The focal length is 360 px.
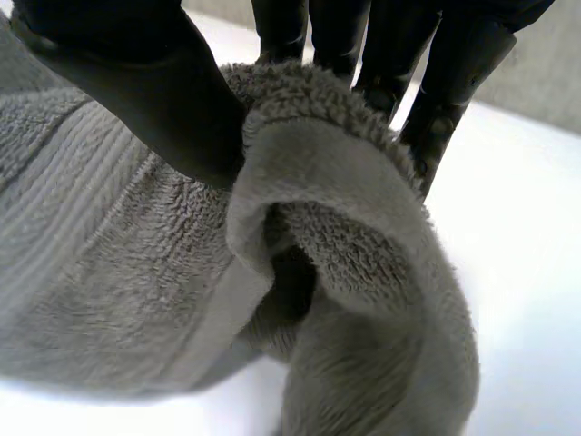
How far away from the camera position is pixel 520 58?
49.2 centimetres

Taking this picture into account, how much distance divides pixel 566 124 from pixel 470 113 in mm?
132

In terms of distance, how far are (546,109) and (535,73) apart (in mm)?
53

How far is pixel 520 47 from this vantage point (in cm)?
48.8

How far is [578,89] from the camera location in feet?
1.532

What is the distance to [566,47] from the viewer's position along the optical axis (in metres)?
0.457

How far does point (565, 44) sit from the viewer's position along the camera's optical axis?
0.457 m

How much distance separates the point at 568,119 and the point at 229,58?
21.09 inches

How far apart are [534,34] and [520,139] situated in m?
0.154

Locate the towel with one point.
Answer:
(137, 273)

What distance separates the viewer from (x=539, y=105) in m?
0.499

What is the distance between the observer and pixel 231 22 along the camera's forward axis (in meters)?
0.788

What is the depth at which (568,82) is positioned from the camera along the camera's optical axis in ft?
1.542

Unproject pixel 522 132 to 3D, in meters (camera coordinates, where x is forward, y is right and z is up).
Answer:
(0.464, 0.308, 0.108)

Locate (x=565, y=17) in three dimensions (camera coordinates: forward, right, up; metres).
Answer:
(0.447, 0.349, 0.248)
